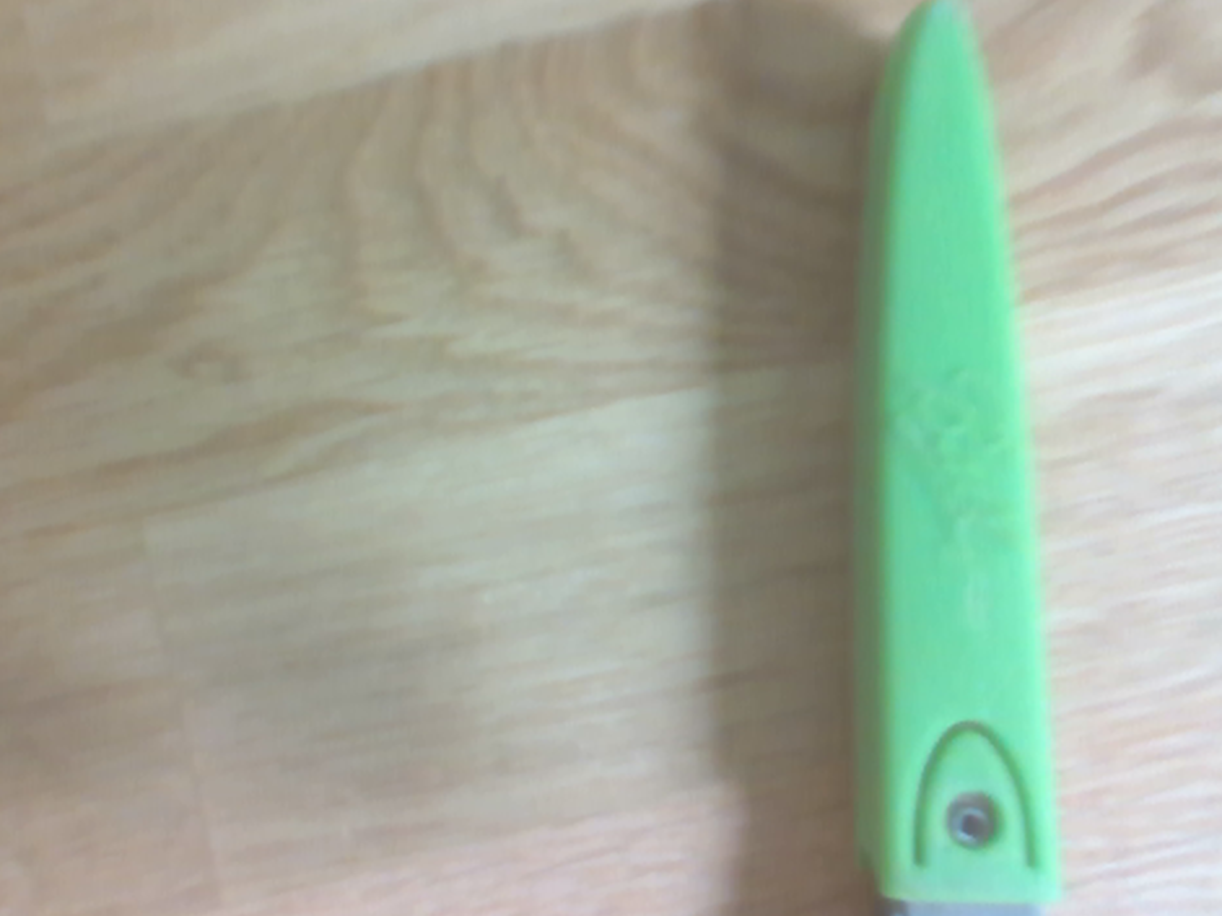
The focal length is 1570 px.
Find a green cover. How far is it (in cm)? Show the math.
Location: (953, 520)
Edge pixels: (911, 13), (962, 902)
Size in the image = sqrt((962 - 911)**2 + (902 - 13)**2) = 890 px
Real size ~ 10.4 cm
Distance from the camera = focal length * real size / size in the image = 1570 * 10.4 / 890 = 18.3 cm
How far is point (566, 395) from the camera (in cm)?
20.4
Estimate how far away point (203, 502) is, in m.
0.203
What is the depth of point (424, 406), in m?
0.204
